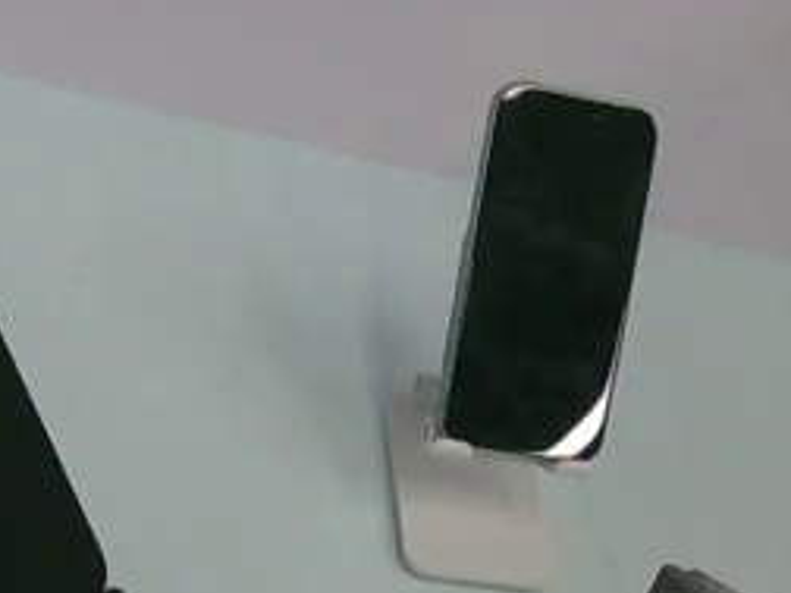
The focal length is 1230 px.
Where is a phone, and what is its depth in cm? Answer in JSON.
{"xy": [566, 164], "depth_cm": 48.8}
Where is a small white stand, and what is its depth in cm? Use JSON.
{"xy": [469, 509], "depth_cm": 53.9}
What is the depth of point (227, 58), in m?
0.713
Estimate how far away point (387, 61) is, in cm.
71.0
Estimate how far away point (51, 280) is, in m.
0.593
